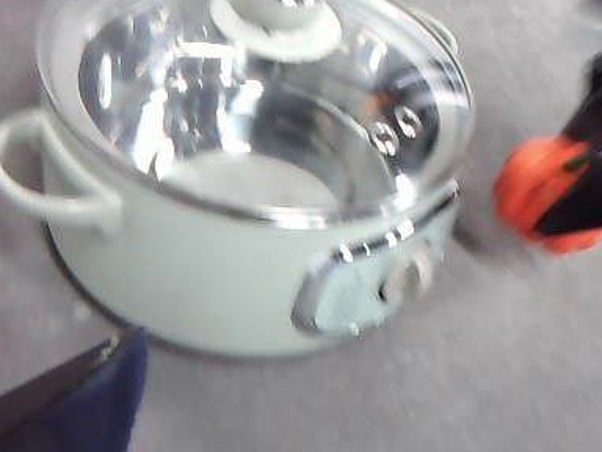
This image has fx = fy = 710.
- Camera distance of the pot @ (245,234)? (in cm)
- 34.0 centimetres
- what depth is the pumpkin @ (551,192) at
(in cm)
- 44.5 centimetres
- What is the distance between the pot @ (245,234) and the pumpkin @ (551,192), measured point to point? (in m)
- 0.216 metres
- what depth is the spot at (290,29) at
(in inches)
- 14.8 inches
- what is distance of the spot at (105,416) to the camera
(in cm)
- 11.9 centimetres
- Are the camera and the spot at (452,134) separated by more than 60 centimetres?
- No
